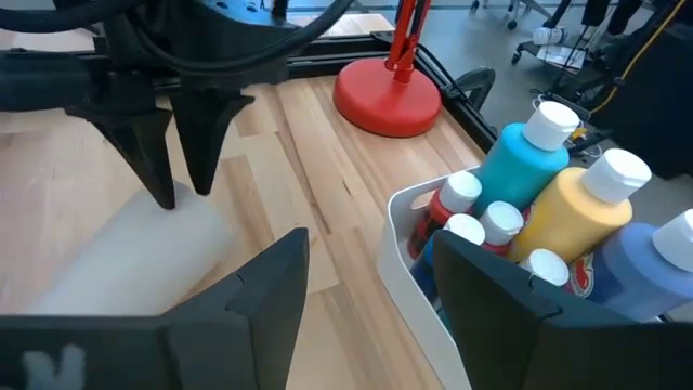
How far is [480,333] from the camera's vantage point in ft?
0.254

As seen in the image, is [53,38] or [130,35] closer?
[130,35]

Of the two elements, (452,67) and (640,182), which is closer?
(640,182)

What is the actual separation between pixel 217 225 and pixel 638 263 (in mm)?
268

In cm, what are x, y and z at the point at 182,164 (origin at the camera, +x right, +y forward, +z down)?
(-17.0, 36.7, -3.5)

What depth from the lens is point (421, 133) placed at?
1.512 feet

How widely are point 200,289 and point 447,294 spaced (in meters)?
0.247

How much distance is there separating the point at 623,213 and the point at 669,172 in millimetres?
2283

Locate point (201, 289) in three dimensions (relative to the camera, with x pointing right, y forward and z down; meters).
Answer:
(-0.117, 0.287, 0.076)

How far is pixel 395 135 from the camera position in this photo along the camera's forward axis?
445 millimetres

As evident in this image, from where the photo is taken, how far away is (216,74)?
17.7 cm

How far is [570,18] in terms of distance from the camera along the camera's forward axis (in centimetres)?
264.3

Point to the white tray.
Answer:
[406, 260]

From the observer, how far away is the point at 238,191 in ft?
1.167

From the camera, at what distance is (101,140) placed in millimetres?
368

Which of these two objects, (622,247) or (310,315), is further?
(310,315)

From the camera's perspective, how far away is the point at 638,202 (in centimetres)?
172.7

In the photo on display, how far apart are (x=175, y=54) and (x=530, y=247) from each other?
0.847 feet
